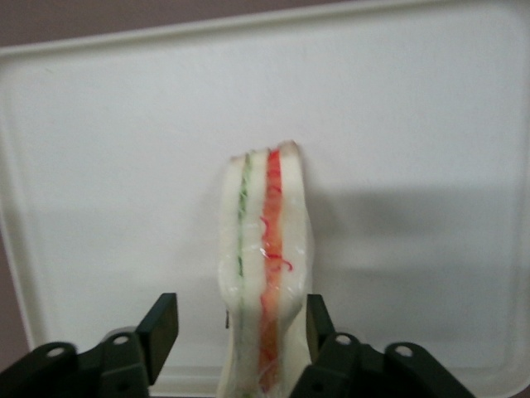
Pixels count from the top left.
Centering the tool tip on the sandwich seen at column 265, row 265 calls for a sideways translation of 0.4 in right.
